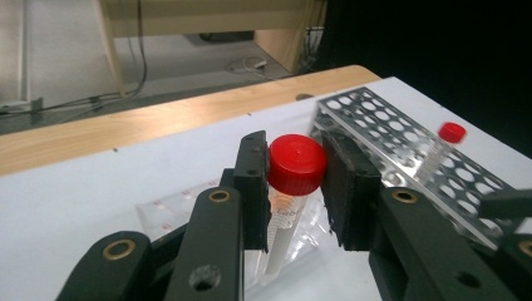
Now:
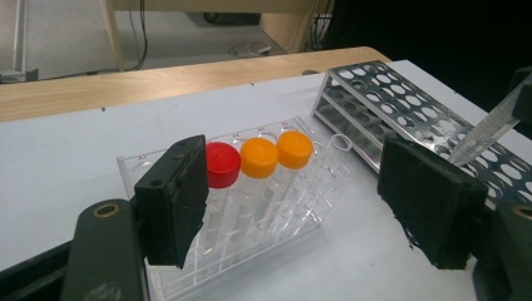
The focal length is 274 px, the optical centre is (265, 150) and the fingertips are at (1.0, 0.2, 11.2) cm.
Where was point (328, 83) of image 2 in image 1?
[318, 112]
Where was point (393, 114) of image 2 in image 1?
[377, 141]
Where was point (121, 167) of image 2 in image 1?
[139, 212]
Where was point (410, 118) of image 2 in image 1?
[394, 144]
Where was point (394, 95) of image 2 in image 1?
[378, 122]
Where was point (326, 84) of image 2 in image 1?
[316, 113]
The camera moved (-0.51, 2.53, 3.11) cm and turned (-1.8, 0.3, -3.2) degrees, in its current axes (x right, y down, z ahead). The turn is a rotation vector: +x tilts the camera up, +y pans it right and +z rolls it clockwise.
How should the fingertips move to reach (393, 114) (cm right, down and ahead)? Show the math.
Match in image 1: (377, 141)
Lens distortion: small
With the camera's turn undone = (377, 141) rotated by (1.8, -0.3, 3.2) degrees = (376, 139)
Parallax in y = 139 - 114 = 25 px
Pixels from centre = 139 - 150 = -11 px
Depth = (focal length × move down - pixels from centre × move ahead) / parallax = (274 × 2.53 - (-11) × 3.11) / 25 = (693.22 - (-34.21)) / 25 = 727.43 / 25 = 29.1 cm
Right of the camera = (x - centre x) × depth / focal length = (393 - 265) × 29.1 / 274 = 13.6 cm
Down from the camera = (y - centre y) × depth / focal length = (114 - 150) × 29.1 / 274 = -3.8 cm
Offset = (right, down, depth) - fingertips = (13.6, -3.8, 29.1) - (1.0, 0.2, 11.2) = (12.6, -4.0, 17.9) cm
Between the fingers? no
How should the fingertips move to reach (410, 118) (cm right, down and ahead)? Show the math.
Match in image 1: (394, 144)
Lens distortion: small
With the camera's turn undone = (394, 144) rotated by (1.8, -0.3, 3.2) degrees = (393, 143)
Parallax in y = 143 - 118 = 25 px
Pixels from centre = 143 - 150 = -7 px
Depth = (focal length × move down - pixels from centre × move ahead) / parallax = (274 × 2.53 - (-7) × 3.11) / 25 = (693.22 - (-21.77)) / 25 = 714.99 / 25 = 28.6 cm
Right of the camera ≈ 15.3 cm
Down from the camera ≈ -3.4 cm
Offset = (right, down, depth) - fingertips = (15.3, -3.4, 28.6) - (1.0, 0.2, 11.2) = (14.3, -3.6, 17.4) cm
Between the fingers? no
